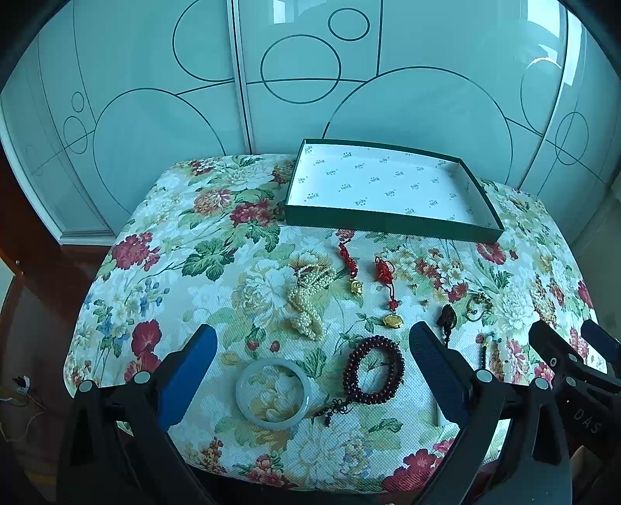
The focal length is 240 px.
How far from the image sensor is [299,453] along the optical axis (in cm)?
15.8

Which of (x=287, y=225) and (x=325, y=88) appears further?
(x=325, y=88)

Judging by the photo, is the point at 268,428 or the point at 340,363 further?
the point at 340,363

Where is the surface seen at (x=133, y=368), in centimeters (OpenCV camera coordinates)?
(-20.7, 12.6, 19.5)

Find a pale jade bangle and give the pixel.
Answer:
(248, 404)

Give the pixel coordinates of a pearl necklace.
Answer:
(307, 299)

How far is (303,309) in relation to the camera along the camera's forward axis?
0.239 m

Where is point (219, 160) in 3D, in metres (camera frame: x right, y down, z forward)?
(-0.198, -0.211, 0.447)

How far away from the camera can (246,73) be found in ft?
1.123

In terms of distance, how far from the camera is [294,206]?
11.63 inches

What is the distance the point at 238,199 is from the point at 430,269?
0.990 feet

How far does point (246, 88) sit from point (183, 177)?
0.726 ft

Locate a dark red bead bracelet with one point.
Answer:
(388, 350)

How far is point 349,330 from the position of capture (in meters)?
0.233

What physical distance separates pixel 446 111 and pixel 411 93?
86 millimetres

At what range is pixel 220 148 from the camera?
1.586 ft

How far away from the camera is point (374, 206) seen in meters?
0.344

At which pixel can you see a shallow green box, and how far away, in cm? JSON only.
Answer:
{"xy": [388, 224], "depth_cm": 30.0}

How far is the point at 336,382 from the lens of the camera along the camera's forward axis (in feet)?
0.659

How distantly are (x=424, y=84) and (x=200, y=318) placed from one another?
0.534m

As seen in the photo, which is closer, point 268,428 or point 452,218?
point 268,428
